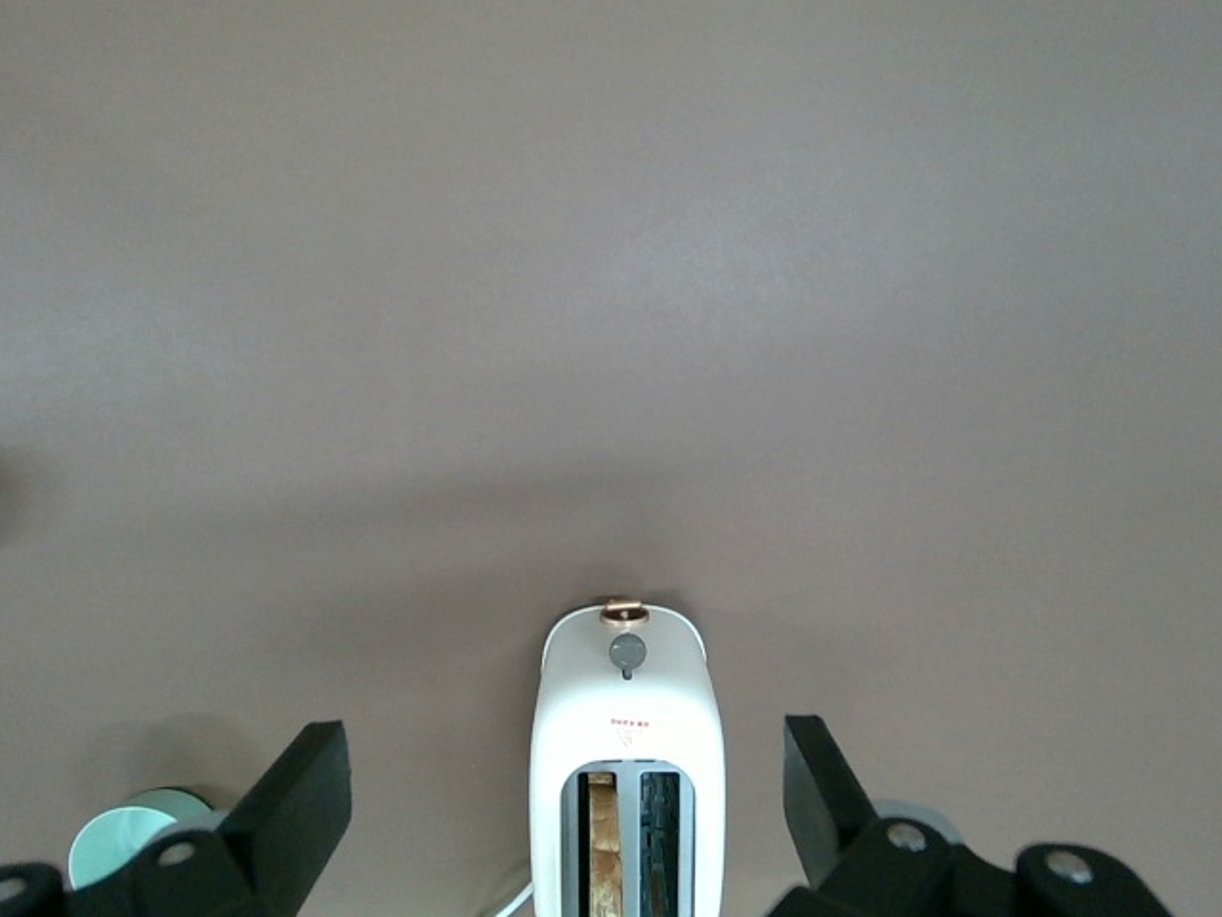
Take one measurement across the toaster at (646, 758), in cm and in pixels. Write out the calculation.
Real size ~ 13.0 cm
Opposite edges: (529, 758), (724, 758)
Size in pixels = 724 - 529 = 195 px
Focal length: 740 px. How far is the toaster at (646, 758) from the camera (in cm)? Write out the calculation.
Distance = focal length * real size / size in pixels = 740 * 13.0 / 195 = 49.3 cm
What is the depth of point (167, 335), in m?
0.60
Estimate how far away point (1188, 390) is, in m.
0.59
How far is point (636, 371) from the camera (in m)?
0.60
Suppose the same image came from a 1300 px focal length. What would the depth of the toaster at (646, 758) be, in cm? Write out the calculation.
Distance = focal length * real size / size in pixels = 1300 * 13.0 / 195 = 86.7 cm
